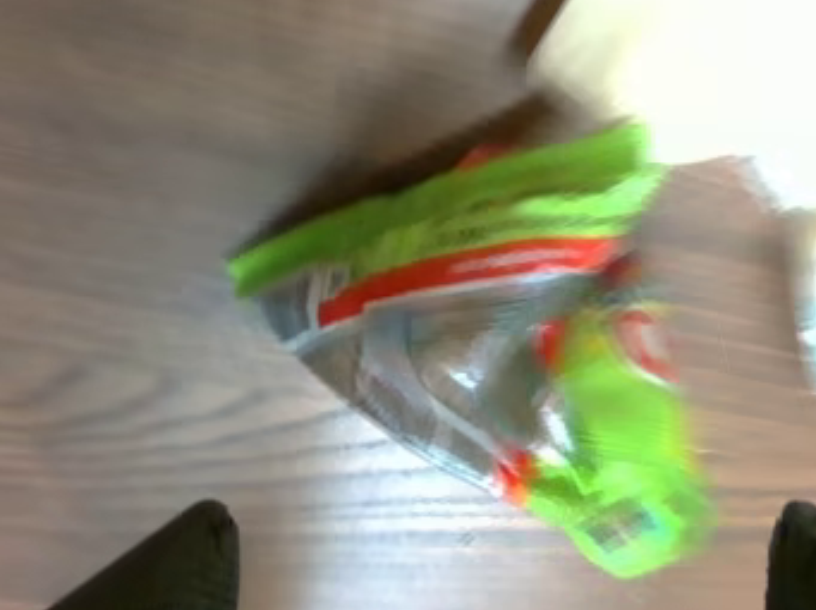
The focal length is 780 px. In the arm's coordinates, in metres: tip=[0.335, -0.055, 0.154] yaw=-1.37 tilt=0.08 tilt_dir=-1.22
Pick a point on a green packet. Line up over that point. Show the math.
Green packet: pixel (417, 290)
Where the gripper would land: (455, 202)
Error right in the image ≈ -0.011 m
Error up in the image ≈ -0.022 m
Image right, in the arm's axes = (cos(yaw), sin(yaw)) = (cos(-1.37), sin(-1.37)) = (0.199, -0.980)
Image up, in the arm's axes = (-sin(yaw), cos(yaw)) = (0.980, 0.199)
Move = error right × image right + error up × image up = -0.011 × (0.199, -0.980) + (-0.022) × (0.980, 0.199) = (-0.024, 0.006) m
Target = tip + move = (0.335, -0.055) + (-0.024, 0.006) = (0.311, -0.049) m
Distance to move = √((-0.024)² + 0.006²) = 0.025 m
Lined up before the move (within 0.02 m)? 0.025 ≥ 0.02, so no
